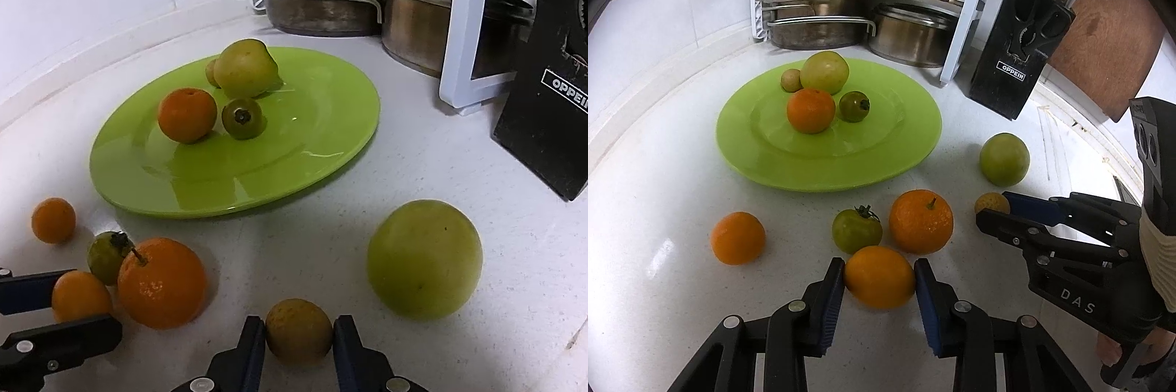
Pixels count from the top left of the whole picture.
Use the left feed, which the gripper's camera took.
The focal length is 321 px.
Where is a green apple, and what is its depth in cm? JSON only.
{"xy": [424, 258], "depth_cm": 10.6}
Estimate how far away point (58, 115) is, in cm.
30.0
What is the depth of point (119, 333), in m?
0.120
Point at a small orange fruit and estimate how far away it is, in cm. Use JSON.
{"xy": [81, 295], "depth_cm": 11.5}
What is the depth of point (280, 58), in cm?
26.6
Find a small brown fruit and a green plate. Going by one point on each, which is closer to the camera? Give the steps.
Small brown fruit: at (298, 330), depth ≈ 10.9 cm
Green plate: at (336, 125), depth ≈ 19.5 cm
Compare the depths: 10.9 < 19.5
Closer to the camera: small brown fruit
